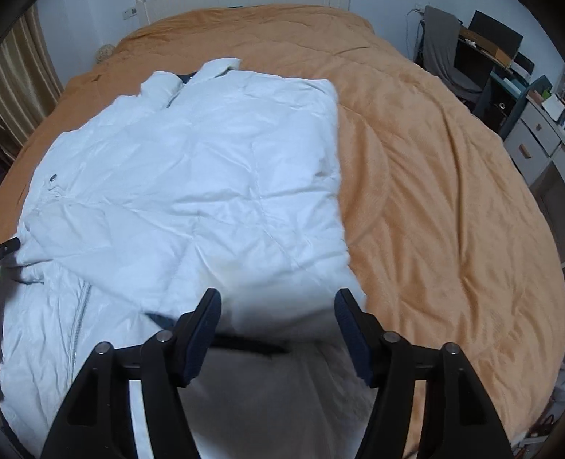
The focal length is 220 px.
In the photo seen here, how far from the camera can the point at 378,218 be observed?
215mm

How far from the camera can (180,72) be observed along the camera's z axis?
442 mm

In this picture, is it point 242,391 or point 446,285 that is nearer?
point 242,391

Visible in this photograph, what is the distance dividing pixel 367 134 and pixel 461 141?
0.651 feet

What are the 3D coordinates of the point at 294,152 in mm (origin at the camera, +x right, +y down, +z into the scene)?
(10, -64, 183)

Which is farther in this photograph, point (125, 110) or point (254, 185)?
point (125, 110)

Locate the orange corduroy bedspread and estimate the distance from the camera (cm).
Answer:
[442, 169], 25.2 cm

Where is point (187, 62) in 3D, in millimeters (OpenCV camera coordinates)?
(-271, -489, 483)

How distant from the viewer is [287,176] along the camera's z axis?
0.176 meters

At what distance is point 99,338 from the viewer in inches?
4.85

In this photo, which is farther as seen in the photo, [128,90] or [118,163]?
[128,90]

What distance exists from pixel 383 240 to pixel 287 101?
0.581 feet

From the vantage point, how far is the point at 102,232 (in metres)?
0.142

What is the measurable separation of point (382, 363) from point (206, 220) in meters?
0.141

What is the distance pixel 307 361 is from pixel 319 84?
0.951ft

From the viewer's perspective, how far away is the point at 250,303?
0.132m

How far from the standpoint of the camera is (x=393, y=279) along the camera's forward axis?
0.604ft

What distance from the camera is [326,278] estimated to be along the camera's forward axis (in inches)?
5.76
